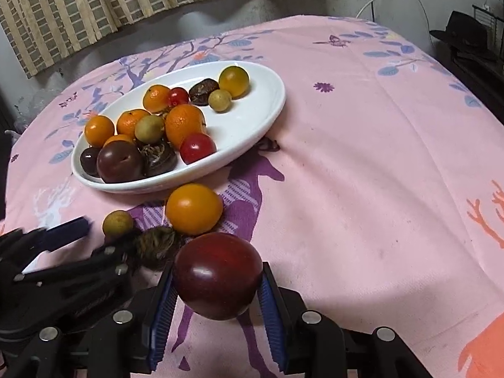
Can the hand, opened 1 inch, get around the large dark red plum at (217, 275)?
Answer:
no
How far from the camera would you say the large dark red plum at (217, 275) is (inches)? Number only.
Answer:
3.9
